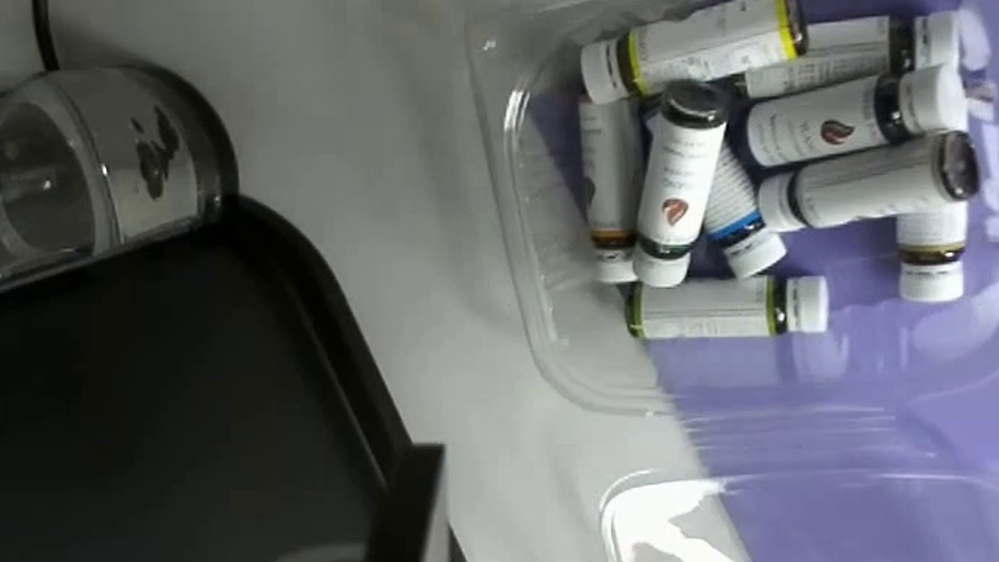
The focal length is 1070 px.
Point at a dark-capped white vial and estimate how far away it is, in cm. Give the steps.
Pixel: (893, 181)
Opposite edges: (761, 212), (977, 162)
Span in pixels = √((977 − 761)² + (212 − 162)²) = 222 px
Actual span ≈ 7.8 cm
Depth = focal length × actual span ÷ span in pixels = 1070 × 7.8 ÷ 222 = 37.6 cm
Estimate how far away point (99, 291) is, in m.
0.41
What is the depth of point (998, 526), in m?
0.44
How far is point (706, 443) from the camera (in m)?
0.47
